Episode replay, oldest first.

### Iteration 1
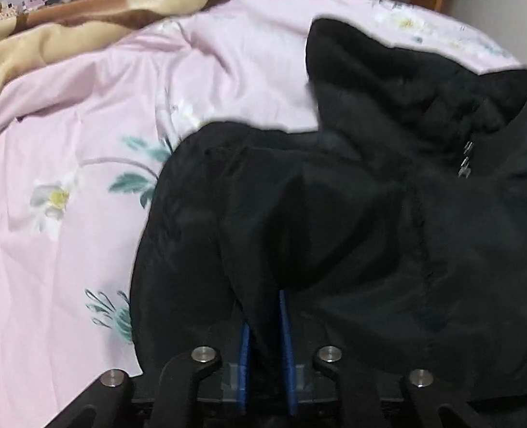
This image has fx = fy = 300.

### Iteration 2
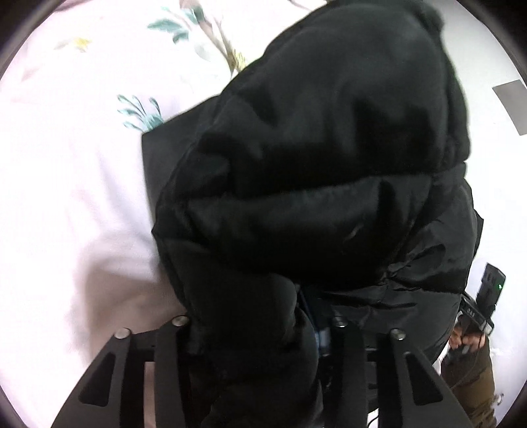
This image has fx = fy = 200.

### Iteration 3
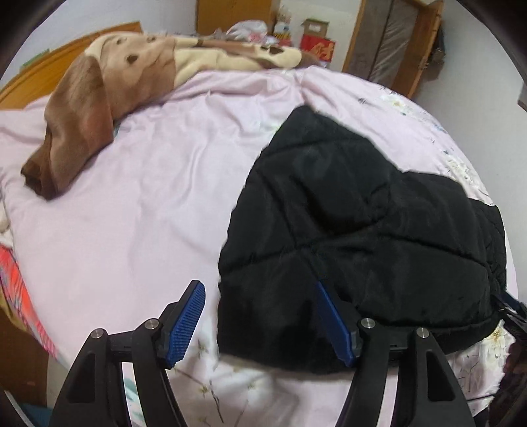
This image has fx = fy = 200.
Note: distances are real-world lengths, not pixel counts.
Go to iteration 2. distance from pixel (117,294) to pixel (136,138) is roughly 0.075 meters
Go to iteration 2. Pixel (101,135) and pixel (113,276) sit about 0.069 meters from each other.
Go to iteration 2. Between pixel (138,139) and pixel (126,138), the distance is 0.006 meters.
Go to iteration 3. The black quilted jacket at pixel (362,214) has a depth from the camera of 0.173 meters.
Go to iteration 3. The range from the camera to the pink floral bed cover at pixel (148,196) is 0.293 meters.
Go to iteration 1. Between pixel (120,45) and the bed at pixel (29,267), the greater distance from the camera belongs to pixel (120,45).
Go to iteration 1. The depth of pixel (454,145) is 0.223 meters.
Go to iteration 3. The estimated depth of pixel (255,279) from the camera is 0.147 meters.
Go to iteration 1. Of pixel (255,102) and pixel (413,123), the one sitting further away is pixel (255,102).
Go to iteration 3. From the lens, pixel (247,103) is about 0.481 meters away.
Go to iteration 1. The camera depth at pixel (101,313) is 0.177 meters.
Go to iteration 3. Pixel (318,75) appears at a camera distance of 0.745 meters.
